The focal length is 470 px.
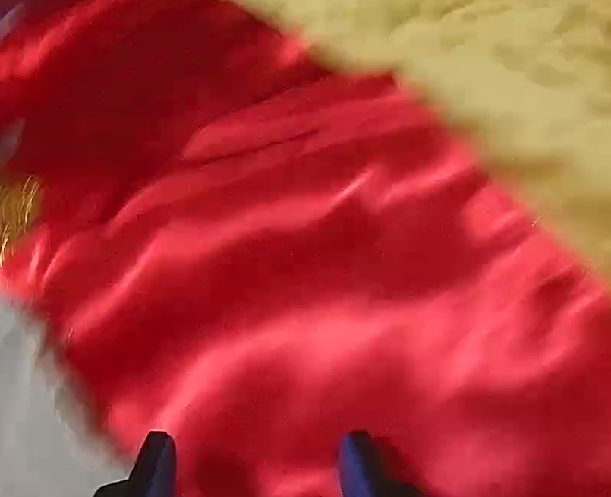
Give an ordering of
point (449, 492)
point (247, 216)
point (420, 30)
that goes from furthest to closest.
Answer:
point (420, 30) → point (247, 216) → point (449, 492)

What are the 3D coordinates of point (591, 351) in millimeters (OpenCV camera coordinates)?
(91, 28, 125)

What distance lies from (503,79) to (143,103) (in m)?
0.181

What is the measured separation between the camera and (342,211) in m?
0.165

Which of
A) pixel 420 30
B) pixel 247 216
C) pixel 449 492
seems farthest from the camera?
pixel 420 30

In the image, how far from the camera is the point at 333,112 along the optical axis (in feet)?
0.659

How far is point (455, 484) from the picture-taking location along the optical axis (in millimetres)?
110

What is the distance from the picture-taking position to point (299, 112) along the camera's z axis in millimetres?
204

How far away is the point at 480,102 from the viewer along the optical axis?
0.198 m

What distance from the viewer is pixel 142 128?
0.214 metres

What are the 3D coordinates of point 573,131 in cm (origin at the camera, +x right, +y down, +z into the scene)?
(11.9, -5.6, 18.0)

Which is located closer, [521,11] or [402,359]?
[402,359]

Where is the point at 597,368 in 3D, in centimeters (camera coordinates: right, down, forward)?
(9.3, 3.3, 12.2)

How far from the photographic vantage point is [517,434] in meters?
0.115

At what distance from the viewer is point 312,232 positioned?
0.528 feet

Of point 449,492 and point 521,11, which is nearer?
point 449,492

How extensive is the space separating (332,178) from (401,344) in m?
0.070

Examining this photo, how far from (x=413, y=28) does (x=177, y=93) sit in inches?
5.29

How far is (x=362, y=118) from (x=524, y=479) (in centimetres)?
15.1

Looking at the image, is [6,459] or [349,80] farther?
[349,80]

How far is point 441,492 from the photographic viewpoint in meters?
0.110

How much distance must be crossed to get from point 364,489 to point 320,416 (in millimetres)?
41

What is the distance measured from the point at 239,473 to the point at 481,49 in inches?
8.96
